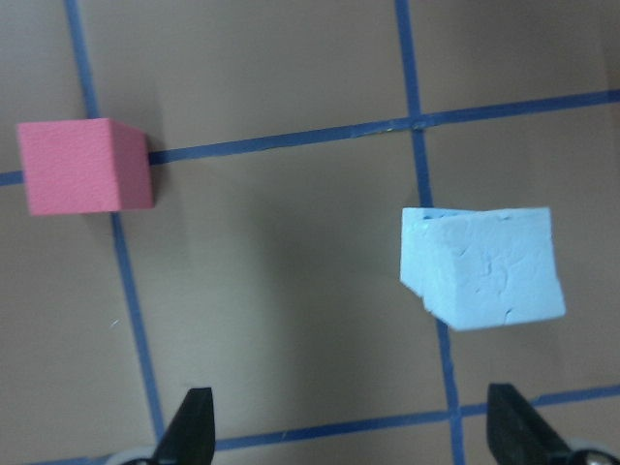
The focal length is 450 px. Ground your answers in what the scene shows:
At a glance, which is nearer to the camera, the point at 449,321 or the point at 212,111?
the point at 449,321

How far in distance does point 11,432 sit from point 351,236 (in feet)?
1.080

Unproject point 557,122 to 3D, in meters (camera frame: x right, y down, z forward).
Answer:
(0.191, -0.087, 0.349)

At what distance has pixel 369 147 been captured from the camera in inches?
13.87

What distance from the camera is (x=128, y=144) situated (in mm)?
320

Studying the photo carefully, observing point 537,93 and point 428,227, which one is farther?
point 537,93

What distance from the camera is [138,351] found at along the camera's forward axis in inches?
14.48

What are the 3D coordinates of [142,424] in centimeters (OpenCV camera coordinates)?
(-14.1, 15.8, 37.3)

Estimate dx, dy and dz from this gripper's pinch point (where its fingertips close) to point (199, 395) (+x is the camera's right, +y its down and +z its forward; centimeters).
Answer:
(-4.7, -0.8, -2.2)

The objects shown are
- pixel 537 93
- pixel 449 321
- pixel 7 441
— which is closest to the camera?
pixel 449 321

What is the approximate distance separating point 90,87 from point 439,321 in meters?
0.332

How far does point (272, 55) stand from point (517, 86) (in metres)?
0.191

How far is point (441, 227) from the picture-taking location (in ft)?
0.834

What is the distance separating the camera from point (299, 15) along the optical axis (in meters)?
0.344

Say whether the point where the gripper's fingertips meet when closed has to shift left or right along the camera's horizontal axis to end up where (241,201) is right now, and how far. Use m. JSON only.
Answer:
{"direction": "left", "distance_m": 0.069}

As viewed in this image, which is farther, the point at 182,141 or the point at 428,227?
the point at 182,141

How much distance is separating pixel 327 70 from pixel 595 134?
21.4 cm

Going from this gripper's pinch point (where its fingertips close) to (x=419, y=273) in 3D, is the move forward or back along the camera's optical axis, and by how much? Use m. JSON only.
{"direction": "forward", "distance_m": 0.152}

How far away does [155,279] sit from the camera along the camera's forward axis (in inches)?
14.27

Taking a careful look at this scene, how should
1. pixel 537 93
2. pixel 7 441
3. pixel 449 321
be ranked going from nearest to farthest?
pixel 449 321 → pixel 537 93 → pixel 7 441

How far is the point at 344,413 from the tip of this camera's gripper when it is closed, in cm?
23.0

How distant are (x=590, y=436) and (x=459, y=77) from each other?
0.313 meters

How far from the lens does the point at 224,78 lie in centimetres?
34.9

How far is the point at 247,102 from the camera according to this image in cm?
35.0

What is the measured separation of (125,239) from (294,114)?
0.550 ft

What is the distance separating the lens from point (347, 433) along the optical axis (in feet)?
1.223

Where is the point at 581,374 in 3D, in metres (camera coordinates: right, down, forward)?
(0.220, 0.115, 0.366)
